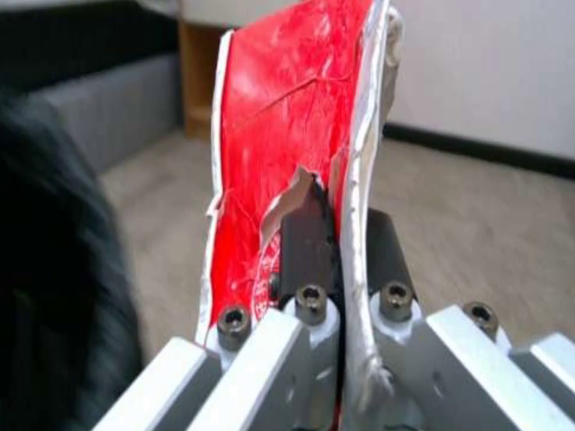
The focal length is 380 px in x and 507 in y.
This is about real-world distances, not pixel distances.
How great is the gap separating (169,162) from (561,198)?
107.7 centimetres

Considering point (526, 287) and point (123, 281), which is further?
point (526, 287)

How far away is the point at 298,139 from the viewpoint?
0.491ft

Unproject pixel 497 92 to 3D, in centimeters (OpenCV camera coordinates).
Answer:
(62.0, -27.3, 110.5)

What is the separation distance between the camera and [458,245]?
2.683 ft

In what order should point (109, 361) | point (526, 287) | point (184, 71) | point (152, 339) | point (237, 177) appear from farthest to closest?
point (184, 71) → point (526, 287) → point (152, 339) → point (109, 361) → point (237, 177)

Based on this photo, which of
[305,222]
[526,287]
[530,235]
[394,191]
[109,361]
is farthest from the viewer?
[394,191]

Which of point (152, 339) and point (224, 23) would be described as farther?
point (224, 23)

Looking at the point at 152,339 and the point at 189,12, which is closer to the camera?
the point at 152,339

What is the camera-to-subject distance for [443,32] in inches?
44.26

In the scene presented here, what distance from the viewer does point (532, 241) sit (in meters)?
0.839

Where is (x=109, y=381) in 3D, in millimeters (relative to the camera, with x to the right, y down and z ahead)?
(-93, 65, 202)

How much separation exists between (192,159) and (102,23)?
1.139 ft

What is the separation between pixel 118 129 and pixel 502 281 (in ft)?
3.157

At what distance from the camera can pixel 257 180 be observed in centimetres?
15.5

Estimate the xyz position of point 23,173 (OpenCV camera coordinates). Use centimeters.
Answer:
(-17.3, -2.1, 25.0)

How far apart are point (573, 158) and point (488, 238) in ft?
1.532

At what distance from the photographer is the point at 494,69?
1.092m

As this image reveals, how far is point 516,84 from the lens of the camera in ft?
3.538

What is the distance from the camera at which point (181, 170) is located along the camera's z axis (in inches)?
41.50

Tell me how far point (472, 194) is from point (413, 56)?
390mm

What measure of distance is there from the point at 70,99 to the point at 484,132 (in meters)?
1.142

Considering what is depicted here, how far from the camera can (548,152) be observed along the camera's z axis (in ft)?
3.581
